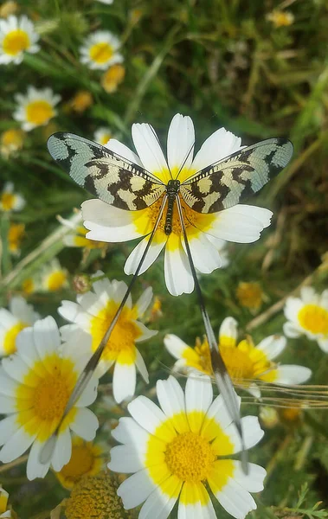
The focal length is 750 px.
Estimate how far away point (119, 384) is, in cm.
17.9
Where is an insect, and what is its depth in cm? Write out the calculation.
Pixel: (147, 192)
Edge pixels: (168, 182), (246, 470)
Size in the image = √((246 - 168)² + (470 - 182)²) = 298 px
Physical size ≈ 6.7 cm
Distance from the camera = focal length × physical size / size in the image = 750 × 6.7 / 298 = 16.9 cm
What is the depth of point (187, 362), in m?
0.185
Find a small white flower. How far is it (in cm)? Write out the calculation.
Pixel: (195, 221)
Edge pixels: (172, 119), (181, 292)
Size in the image = √((181 - 172)² + (292 - 119)²) = 173 px
Physical size ≈ 4.0 cm
Distance from the camera = focal length × physical size / size in the image = 750 × 4.0 / 173 = 17.3 cm
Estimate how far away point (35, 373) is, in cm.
18.3
